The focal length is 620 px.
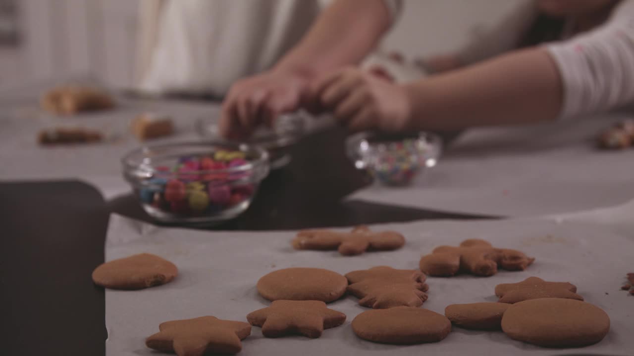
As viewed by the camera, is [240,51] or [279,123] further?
[240,51]

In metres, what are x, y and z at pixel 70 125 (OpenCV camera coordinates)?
(-0.59, -0.12, 1.48)

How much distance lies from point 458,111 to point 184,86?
1.23 meters

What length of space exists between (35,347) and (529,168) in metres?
0.85

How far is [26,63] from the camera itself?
3834mm

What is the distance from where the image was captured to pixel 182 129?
4.84 feet

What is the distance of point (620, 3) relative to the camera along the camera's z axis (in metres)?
1.34

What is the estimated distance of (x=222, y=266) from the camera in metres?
0.65

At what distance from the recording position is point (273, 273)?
0.60 metres

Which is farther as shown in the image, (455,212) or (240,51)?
(240,51)

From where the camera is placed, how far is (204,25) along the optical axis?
7.64ft

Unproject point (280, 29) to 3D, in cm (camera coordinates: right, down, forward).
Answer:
(-13, -54, 228)

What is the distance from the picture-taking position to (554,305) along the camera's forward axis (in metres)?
0.51

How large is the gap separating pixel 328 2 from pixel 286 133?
0.70 m

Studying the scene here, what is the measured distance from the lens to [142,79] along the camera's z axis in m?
2.56

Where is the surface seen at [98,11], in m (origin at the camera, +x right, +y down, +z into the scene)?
(-1.32, -1.00, 3.76)

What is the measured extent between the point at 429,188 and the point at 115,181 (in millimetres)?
503

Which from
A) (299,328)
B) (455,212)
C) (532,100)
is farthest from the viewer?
(532,100)

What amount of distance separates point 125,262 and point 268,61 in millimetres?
1775

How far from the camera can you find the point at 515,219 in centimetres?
79

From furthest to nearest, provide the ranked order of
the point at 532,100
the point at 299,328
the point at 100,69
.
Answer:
the point at 100,69 > the point at 532,100 > the point at 299,328

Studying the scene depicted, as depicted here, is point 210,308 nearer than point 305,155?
Yes

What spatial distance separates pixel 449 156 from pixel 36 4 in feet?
10.9
